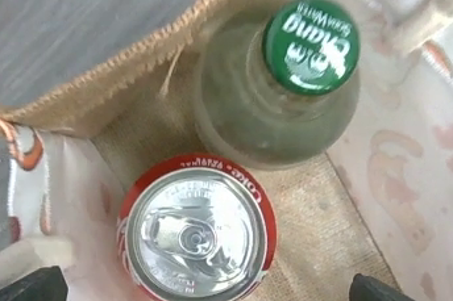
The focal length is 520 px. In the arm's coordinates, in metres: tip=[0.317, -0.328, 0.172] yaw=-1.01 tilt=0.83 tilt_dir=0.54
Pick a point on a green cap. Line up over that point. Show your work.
Green cap: pixel (311, 40)
Going straight down, the gripper lands at: (204, 260)
Offset right in the image ≈ 0.028 m
Offset up in the image ≈ 0.067 m
Image right, in the arm's axes = (cos(yaw), sin(yaw)) = (cos(-1.01), sin(-1.01)) = (0.532, -0.847)
Image up, in the arm's axes = (-sin(yaw), cos(yaw)) = (0.847, 0.532)
Move = offset right × image right + offset up × image up = 0.028 × (0.532, -0.847) + 0.067 × (0.847, 0.532) = (0.072, 0.012) m
New position = tip + move = (0.317, -0.328) + (0.072, 0.012) = (0.389, -0.316) m
Distance to move = √(0.072² + 0.012²) = 0.073 m
Lined up already (within 0.02 m)? 0.073 ≥ 0.02, so no
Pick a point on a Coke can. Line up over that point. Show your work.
Coke can: pixel (196, 233)
Going straight down, the gripper lands at: (204, 260)
Offset right in the image ≈ -0.003 m
Offset up in the image ≈ 0.010 m
Image right, in the arm's axes = (cos(yaw), sin(yaw)) = (cos(-1.01), sin(-1.01)) = (0.532, -0.847)
Image up, in the arm's axes = (-sin(yaw), cos(yaw)) = (0.847, 0.532)
Move = offset right × image right + offset up × image up = -0.003 × (0.532, -0.847) + 0.010 × (0.847, 0.532) = (0.007, 0.008) m
New position = tip + move = (0.317, -0.328) + (0.007, 0.008) = (0.324, -0.320) m
Distance to move = √(0.007² + 0.008²) = 0.011 m
Lined up already (within 0.02 m)? 0.011 < 0.02, so yes
